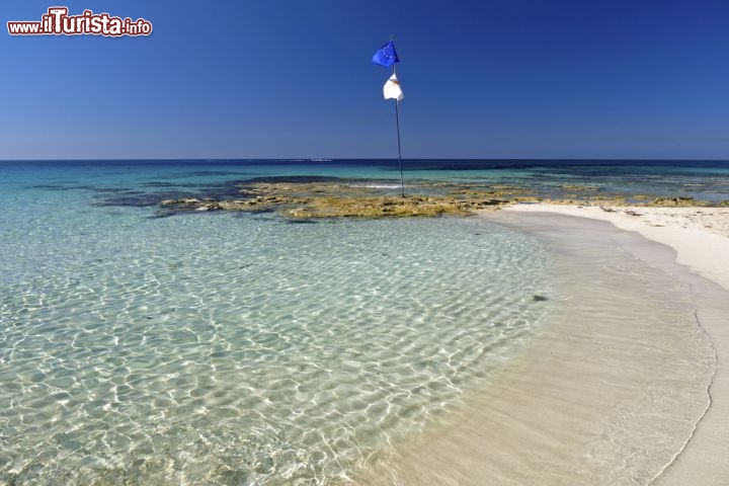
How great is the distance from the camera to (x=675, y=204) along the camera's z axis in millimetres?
30438

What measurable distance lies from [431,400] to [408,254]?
30.4 ft

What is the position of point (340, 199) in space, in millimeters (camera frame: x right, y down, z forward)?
(-1882, -3403, 32594)

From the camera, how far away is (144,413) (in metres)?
5.86

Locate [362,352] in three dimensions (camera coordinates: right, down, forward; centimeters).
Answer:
(-3, 207, 778)

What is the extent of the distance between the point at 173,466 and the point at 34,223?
23.5m

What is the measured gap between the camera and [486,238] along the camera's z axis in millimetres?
18172

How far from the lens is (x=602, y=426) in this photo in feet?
17.6

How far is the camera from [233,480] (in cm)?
464

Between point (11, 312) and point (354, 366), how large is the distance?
8281 millimetres

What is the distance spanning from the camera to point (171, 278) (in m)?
12.2

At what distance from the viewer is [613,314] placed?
9195 millimetres

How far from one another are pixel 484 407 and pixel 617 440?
166 cm

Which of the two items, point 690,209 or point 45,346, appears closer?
point 45,346

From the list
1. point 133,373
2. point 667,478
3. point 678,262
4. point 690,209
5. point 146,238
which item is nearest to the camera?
point 667,478

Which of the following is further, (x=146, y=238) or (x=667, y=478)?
(x=146, y=238)

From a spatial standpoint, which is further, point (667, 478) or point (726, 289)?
point (726, 289)

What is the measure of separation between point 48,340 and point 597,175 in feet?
280

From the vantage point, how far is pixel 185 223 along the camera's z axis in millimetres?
22594

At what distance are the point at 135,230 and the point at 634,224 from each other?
25.3 m

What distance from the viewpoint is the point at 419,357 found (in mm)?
7586

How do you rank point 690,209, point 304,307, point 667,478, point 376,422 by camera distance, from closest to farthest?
point 667,478
point 376,422
point 304,307
point 690,209

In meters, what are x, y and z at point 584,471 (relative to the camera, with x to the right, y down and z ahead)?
(2.45, 2.54, 4.59)
